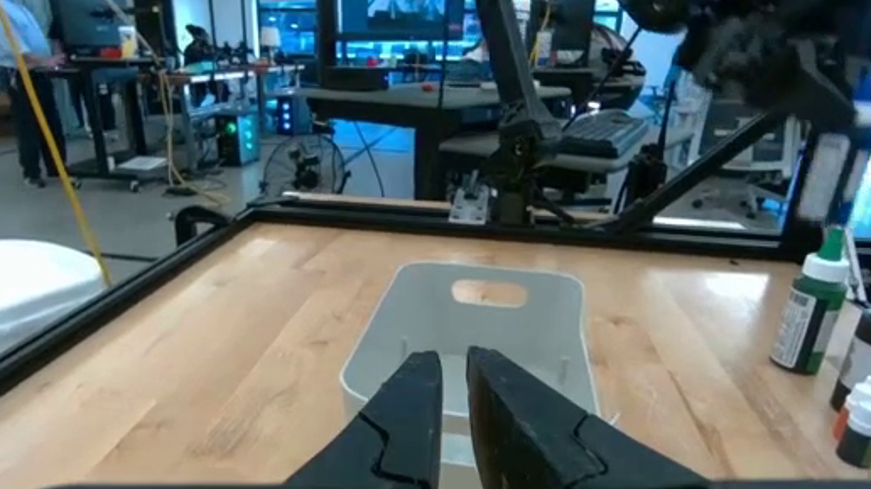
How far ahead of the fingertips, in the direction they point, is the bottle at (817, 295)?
28.9 centimetres.
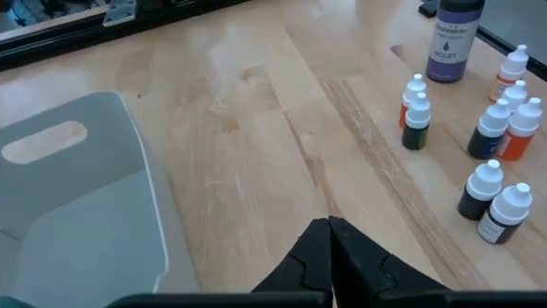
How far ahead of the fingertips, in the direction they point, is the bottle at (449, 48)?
19.0 centimetres.
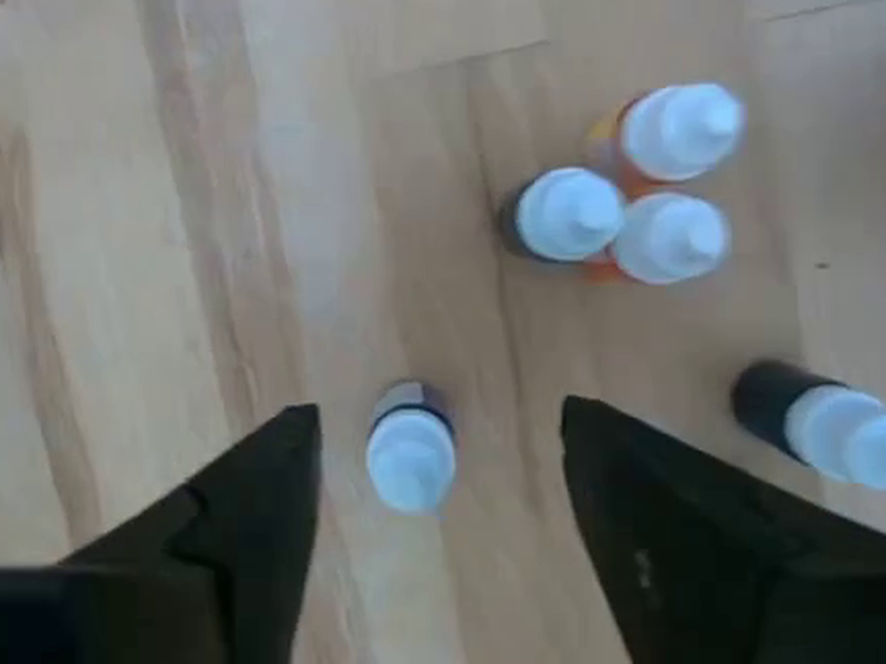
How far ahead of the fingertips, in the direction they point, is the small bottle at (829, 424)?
1.4 centimetres.
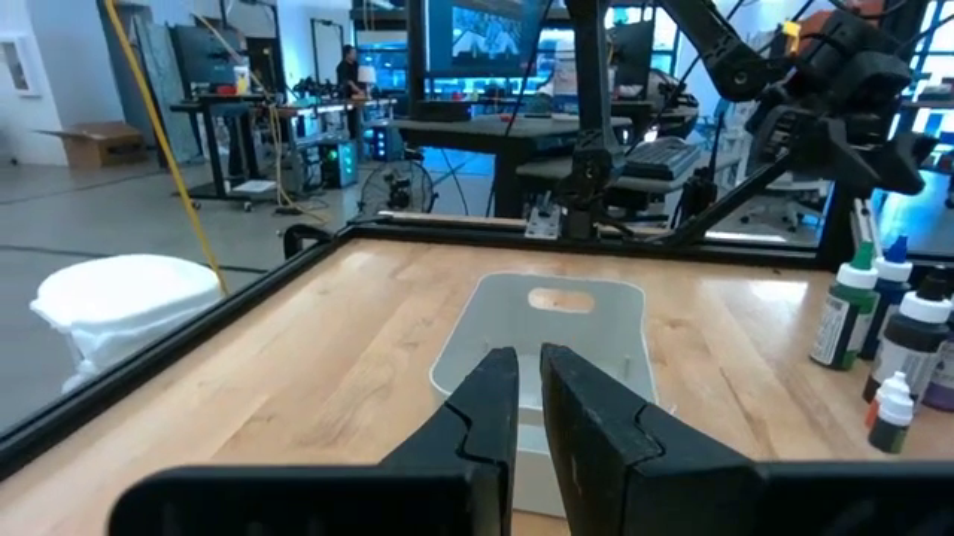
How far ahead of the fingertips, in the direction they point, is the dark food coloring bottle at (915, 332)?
22.4 centimetres.
